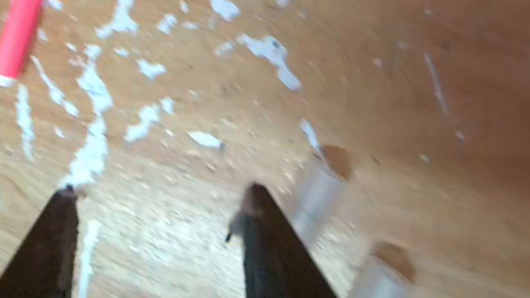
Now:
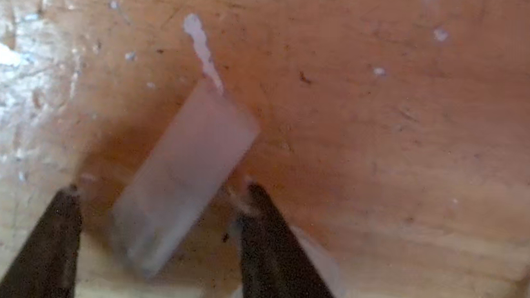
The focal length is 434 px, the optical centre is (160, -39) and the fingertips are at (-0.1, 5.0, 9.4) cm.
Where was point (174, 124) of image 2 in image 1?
[301, 184]
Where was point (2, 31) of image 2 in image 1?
[211, 128]
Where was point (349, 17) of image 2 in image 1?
[397, 123]
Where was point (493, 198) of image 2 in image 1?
out of view
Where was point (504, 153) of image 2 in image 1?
out of view
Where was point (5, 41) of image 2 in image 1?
[212, 134]
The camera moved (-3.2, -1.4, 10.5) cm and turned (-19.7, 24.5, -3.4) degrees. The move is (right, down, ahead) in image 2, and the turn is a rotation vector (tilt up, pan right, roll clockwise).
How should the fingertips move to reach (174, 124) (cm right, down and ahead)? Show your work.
In image 1: (301, 184)
Lens distortion: small, but non-square pixels can throw off triangulation
Estimated depth: about 9.7 cm
Right of the camera: about 0.3 cm
Down from the camera: about 3.4 cm
Offset = (right, down, depth) - fingertips = (0.3, 3.4, 9.7) - (-0.1, 5.0, 9.4) = (0.4, -1.6, 0.3) cm
Between the fingers? maybe
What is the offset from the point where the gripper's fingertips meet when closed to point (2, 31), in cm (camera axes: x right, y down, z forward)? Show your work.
In image 1: (211, 128)
Lens distortion: small, but non-square pixels can throw off triangulation
Estimated depth: about 9.4 cm
Right of the camera = (x - centre x) * depth / focal length = (2 - 160) * 9.4 / 434 = -3.4 cm
Down from the camera = (y - centre y) * depth / focal length = (31 - (-39)) * 9.4 / 434 = 1.5 cm
Offset = (right, down, depth) - fingertips = (-3.4, 1.5, 9.4) - (-0.1, 5.0, 9.4) = (-3.3, -3.5, 0.0) cm
Between the fingers? no
